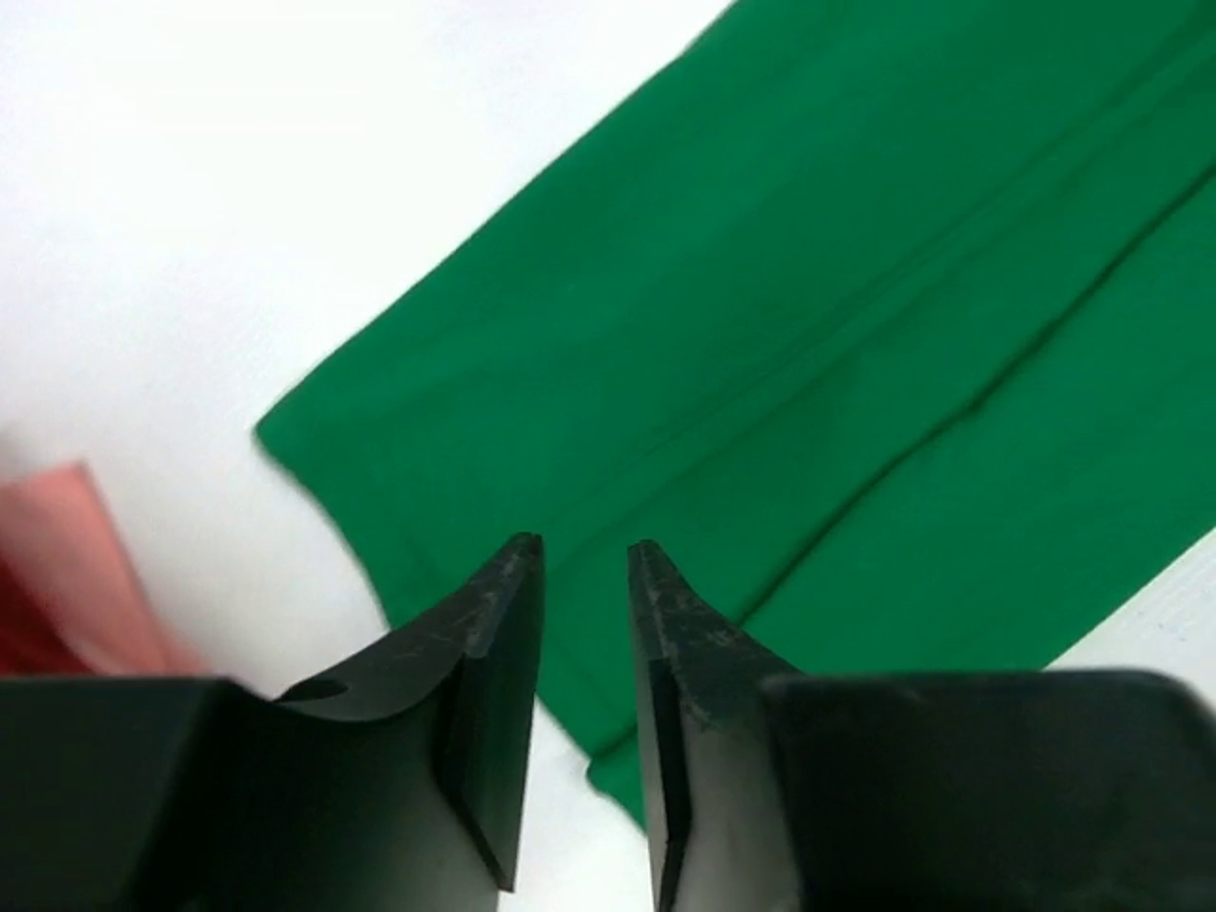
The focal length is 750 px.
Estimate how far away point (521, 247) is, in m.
0.245
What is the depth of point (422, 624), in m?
0.096
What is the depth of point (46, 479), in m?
0.263
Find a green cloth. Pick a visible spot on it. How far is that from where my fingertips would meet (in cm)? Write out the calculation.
Where the fingertips would meet: pixel (584, 547), depth ≈ 14.9 cm
Green cloth: pixel (846, 323), depth ≈ 24.2 cm
Ahead = object depth − fingertip depth = 24.2 − 14.9 = 9.3 cm
Right of the fingertips ≈ 8.2 cm
Down from the fingertips ≈ -6.3 cm
Total distance = √(ahead² + right² + down²) = √(9.3² + 8.2² + (-6.3)²) = 13.9 cm
